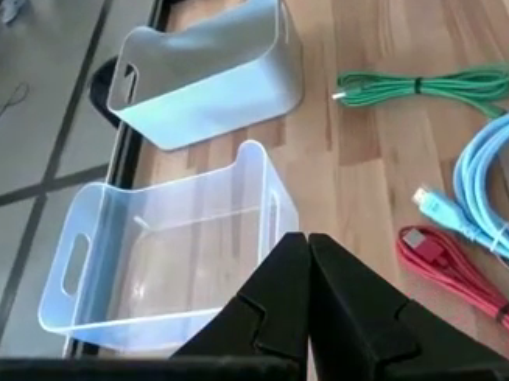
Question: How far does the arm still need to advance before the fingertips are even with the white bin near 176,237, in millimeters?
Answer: roughly 342 mm

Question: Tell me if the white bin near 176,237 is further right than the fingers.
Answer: no

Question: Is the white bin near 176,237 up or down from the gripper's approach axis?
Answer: down

